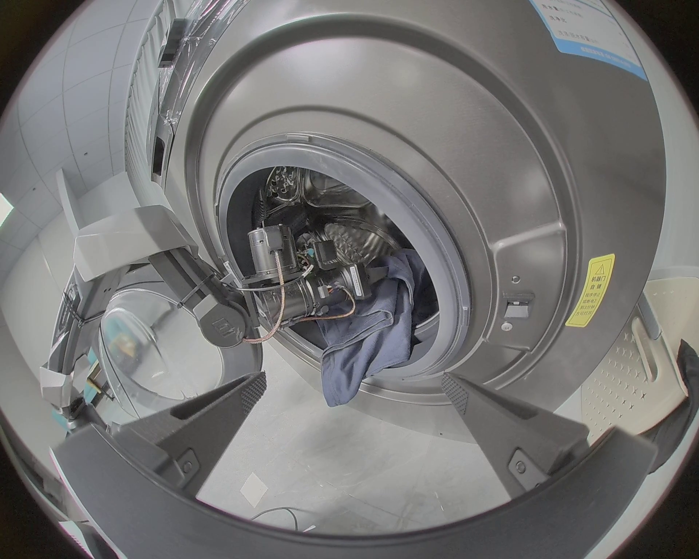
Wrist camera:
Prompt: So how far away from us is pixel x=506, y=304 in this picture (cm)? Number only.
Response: 10.4

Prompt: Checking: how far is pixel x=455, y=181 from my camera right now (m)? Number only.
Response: 0.083

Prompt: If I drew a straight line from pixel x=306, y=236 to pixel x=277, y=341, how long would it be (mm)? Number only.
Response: 299

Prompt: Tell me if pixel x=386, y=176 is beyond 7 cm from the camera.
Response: yes

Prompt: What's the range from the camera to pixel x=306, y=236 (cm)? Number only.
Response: 53.5

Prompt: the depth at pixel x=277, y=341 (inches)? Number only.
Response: 15.6

